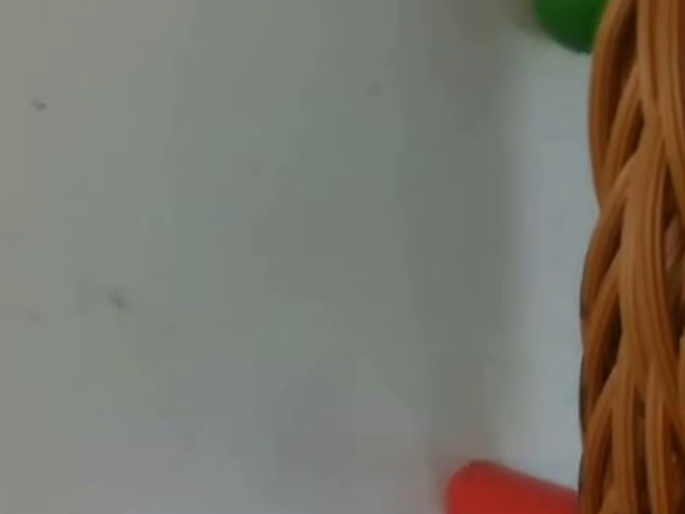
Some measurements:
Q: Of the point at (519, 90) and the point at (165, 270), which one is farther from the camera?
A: The point at (519, 90).
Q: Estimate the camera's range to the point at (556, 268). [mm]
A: 370 mm.
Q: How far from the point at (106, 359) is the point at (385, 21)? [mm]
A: 145 mm.
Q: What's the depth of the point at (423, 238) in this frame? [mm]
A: 340 mm.
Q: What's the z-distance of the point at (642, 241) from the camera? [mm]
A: 110 mm.
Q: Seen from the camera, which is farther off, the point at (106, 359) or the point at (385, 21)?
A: The point at (385, 21).
